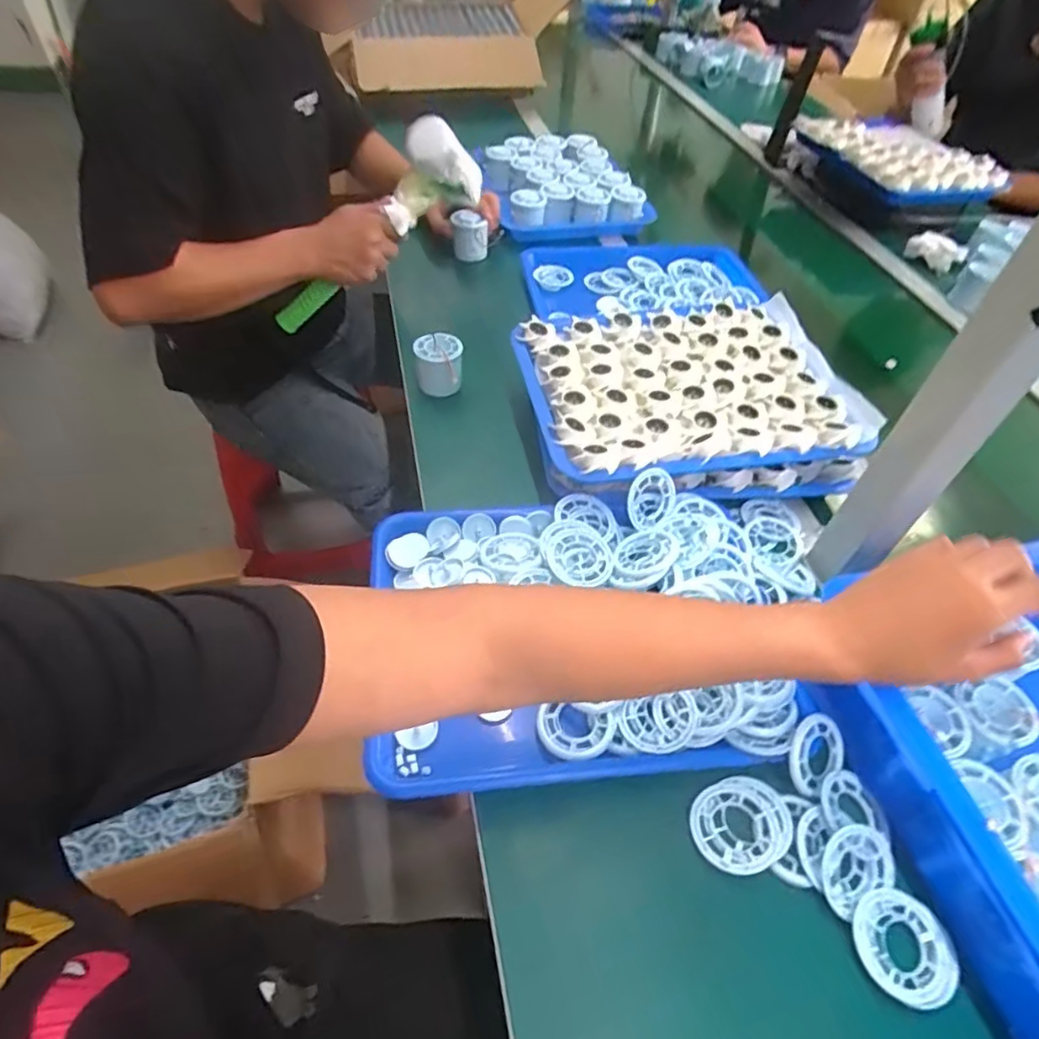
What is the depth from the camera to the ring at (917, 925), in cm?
38.6
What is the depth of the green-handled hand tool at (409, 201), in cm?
82.1
